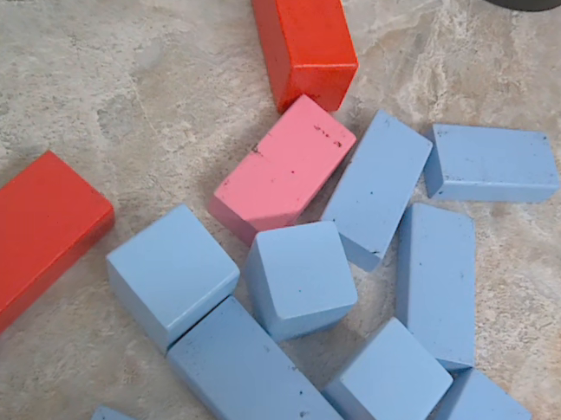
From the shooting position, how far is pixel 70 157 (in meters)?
0.221

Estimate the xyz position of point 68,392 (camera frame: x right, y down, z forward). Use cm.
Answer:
(-6.5, 5.4, 18.8)

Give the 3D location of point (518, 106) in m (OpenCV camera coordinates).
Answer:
(0.117, -0.047, 0.277)

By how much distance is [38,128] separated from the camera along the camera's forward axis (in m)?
0.224

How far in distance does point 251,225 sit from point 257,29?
94 mm

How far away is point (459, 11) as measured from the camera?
29.4cm

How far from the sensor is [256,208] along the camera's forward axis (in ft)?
0.695

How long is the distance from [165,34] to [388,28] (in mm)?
103

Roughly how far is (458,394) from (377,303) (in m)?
0.044

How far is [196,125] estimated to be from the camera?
0.237m

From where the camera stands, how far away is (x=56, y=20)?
0.244m

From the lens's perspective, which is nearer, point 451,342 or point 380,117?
point 451,342

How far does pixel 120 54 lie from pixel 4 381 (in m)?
0.123

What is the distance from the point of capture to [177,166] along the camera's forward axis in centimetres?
22.8

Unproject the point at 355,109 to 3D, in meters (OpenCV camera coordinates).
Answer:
(0.034, -0.040, 0.256)

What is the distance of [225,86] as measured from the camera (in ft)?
0.812

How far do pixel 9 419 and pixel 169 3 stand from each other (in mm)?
163

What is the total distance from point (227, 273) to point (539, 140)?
155 millimetres

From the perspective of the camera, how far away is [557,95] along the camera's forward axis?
11.23 inches
